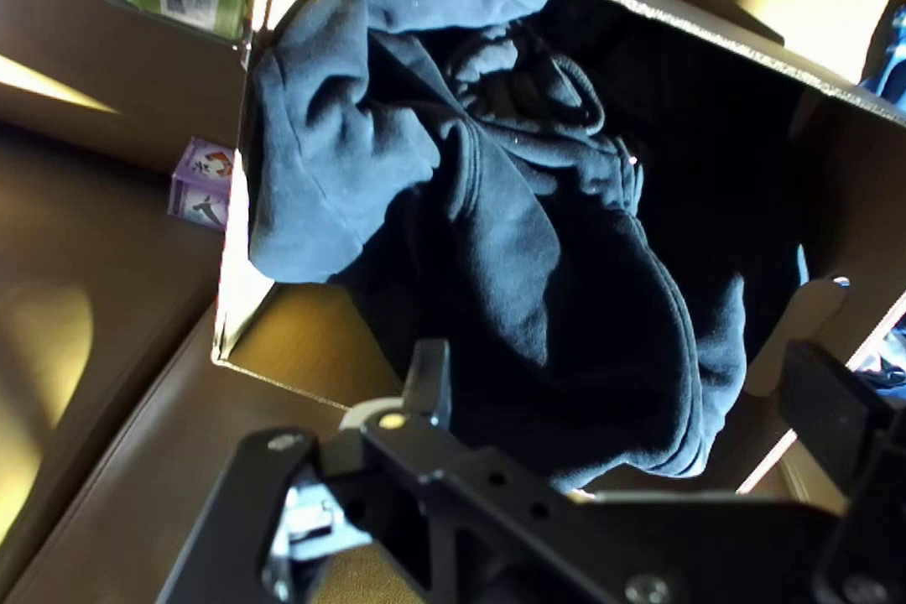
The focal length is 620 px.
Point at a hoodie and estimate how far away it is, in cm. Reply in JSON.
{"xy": [508, 244], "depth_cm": 36.0}
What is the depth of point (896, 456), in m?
0.099
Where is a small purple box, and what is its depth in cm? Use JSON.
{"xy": [202, 184], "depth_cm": 60.3}
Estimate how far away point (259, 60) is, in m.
0.311
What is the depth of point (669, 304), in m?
0.362
